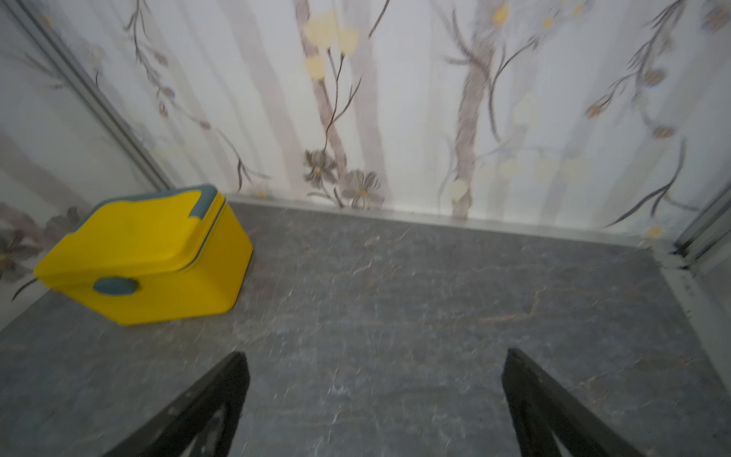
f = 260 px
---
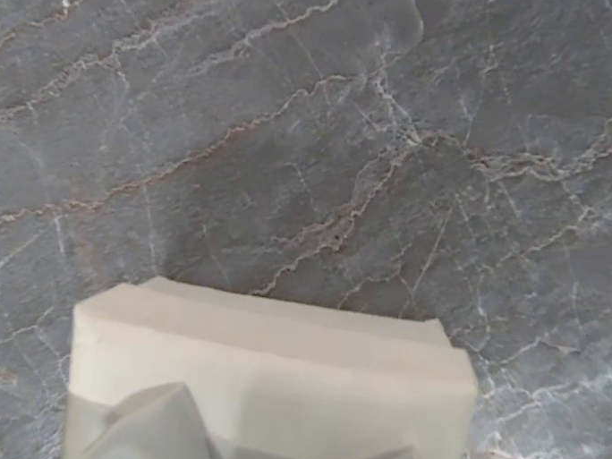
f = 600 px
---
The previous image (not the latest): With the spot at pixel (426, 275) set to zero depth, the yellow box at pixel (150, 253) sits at -11.0 cm.
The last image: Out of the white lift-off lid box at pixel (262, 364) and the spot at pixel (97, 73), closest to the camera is the white lift-off lid box at pixel (262, 364).
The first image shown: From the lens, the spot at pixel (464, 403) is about 32.7 cm away.
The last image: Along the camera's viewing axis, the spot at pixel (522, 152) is 14.4 cm out.
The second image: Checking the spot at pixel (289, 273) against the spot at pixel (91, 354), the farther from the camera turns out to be the spot at pixel (289, 273).
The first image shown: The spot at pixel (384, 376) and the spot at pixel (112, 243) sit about 43.4 cm from each other.
